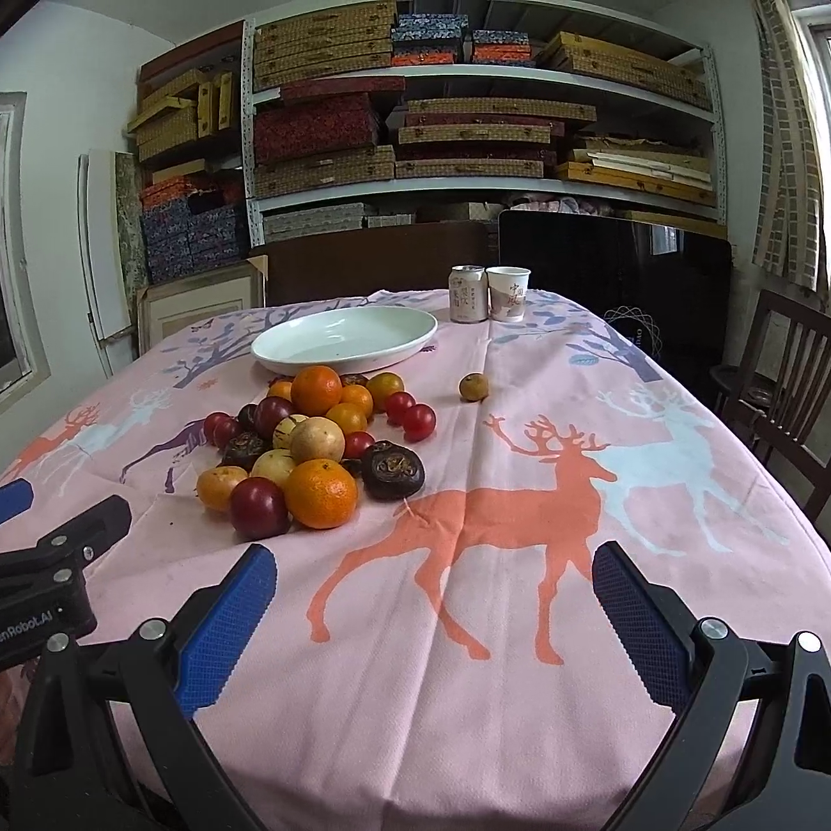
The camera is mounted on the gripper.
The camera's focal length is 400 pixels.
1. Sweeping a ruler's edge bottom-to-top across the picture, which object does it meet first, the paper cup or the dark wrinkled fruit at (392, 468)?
the dark wrinkled fruit
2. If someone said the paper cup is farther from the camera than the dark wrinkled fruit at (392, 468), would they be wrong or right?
right
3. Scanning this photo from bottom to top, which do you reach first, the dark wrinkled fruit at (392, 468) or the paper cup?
the dark wrinkled fruit
